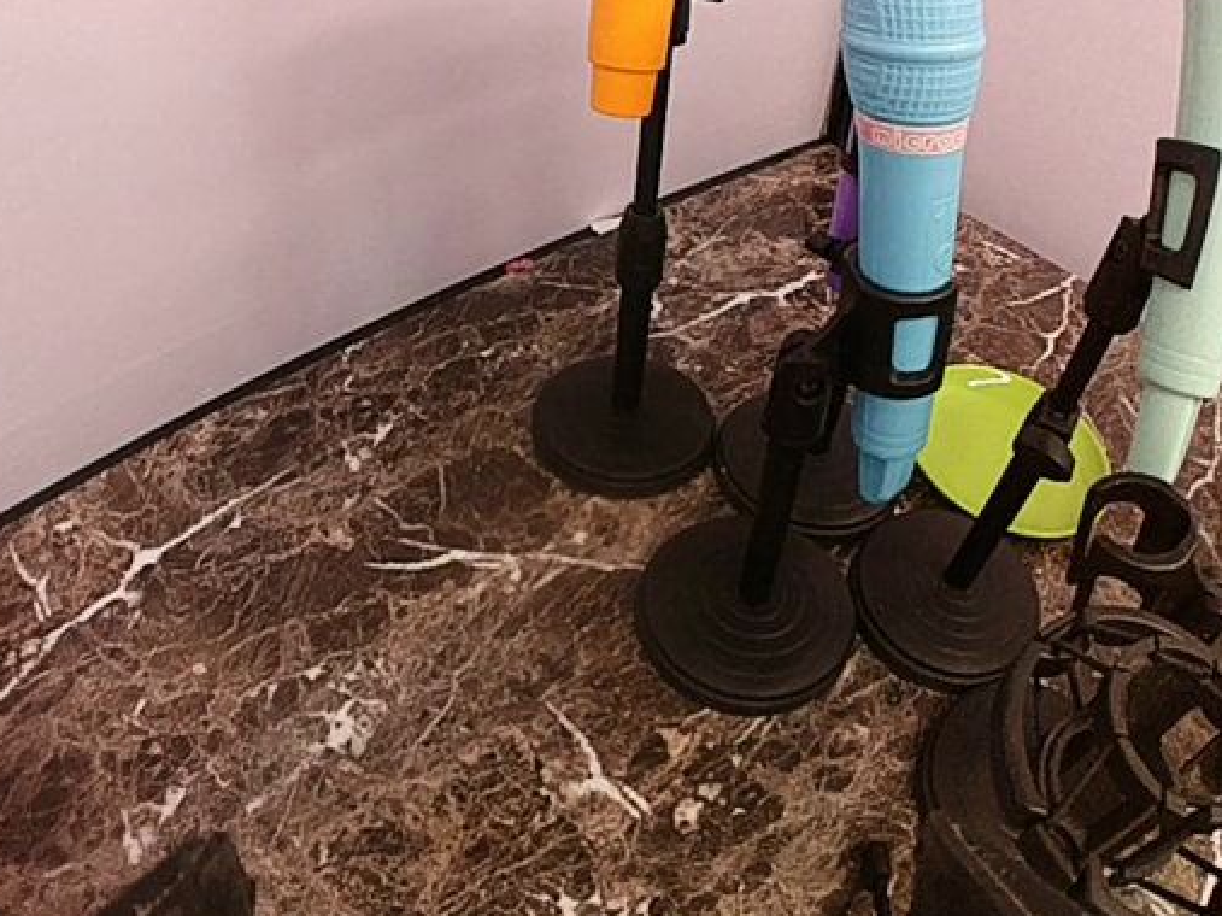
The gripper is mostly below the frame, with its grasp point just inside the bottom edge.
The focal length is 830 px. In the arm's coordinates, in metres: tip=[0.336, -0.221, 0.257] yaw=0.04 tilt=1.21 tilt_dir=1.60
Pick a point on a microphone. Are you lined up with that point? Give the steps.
Microphone: at (914, 42)
Where the gripper would land, going straight down: below the image
Gap right in the image ≈ 0.096 m
Gap up in the image ≈ 0.191 m
Image right, in the arm's axes = (cos(yaw), sin(yaw)) = (cos(0.04), sin(0.04)) = (0.999, 0.040)
Image up, in the arm's axes = (-sin(yaw), cos(yaw)) = (-0.040, 0.999)
Move = gap right × image right + gap up × image up = 0.096 × (0.999, 0.040) + 0.191 × (-0.040, 0.999) = (0.088, 0.195) m
Target = tip + move = (0.336, -0.221) + (0.088, 0.195) = (0.424, -0.026) m
Distance to move = √(0.088² + 0.195²) = 0.214 m
Lined up (within 0.02 m)? 0.214 ≥ 0.02, so no
